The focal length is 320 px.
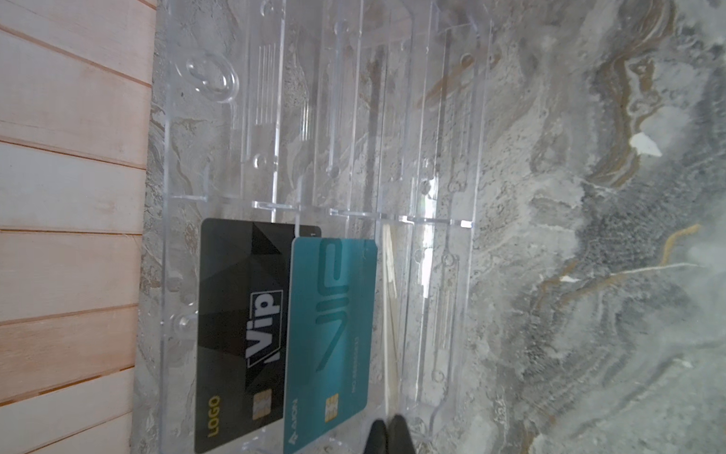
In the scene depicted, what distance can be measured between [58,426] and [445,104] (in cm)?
43.6

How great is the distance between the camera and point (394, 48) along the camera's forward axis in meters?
0.193

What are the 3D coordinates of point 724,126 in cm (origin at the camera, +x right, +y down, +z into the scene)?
(14.5, -3.7, 11.9)

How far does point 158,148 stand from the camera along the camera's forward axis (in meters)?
0.309

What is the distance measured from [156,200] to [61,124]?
0.092 metres

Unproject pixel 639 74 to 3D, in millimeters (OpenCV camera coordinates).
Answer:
(120, -62, 134)

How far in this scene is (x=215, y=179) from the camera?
27.1 cm

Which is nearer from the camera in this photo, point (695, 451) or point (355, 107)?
point (695, 451)

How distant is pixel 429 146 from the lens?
18.0cm

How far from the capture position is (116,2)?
327mm

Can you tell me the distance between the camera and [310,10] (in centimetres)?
22.6

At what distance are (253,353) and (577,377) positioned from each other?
0.149 metres

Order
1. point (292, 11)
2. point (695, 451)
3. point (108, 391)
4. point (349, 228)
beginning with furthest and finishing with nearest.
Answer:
1. point (108, 391)
2. point (292, 11)
3. point (349, 228)
4. point (695, 451)

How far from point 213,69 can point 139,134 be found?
135 millimetres

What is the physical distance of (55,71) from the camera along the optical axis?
29.7 centimetres

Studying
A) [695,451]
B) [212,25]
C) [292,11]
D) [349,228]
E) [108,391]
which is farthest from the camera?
[108,391]

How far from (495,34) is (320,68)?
0.360ft

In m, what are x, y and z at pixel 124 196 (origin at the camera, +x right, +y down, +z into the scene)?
(-0.238, -0.027, 0.344)

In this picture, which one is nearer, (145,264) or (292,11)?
(292,11)

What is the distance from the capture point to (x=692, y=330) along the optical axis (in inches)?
4.70

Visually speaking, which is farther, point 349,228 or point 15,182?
point 15,182

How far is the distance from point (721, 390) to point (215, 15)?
37.5cm

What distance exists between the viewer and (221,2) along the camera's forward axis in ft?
0.887
